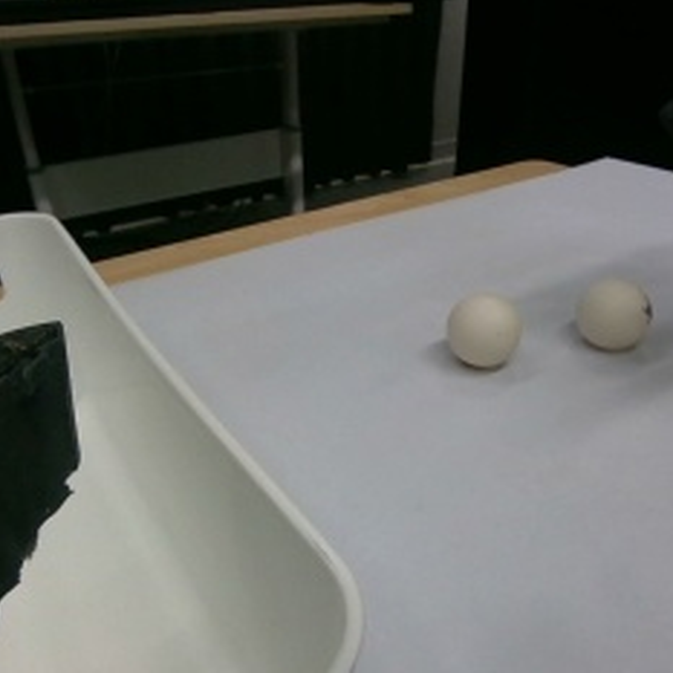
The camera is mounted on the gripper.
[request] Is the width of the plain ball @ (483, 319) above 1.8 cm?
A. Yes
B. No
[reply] A. Yes
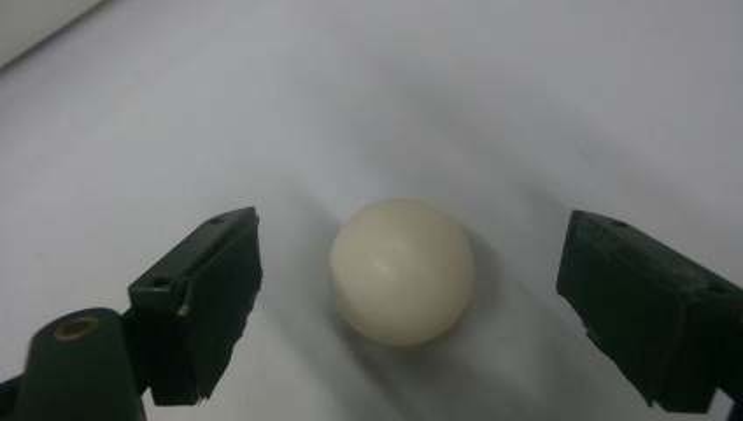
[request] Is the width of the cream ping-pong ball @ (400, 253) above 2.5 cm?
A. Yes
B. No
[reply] A. Yes
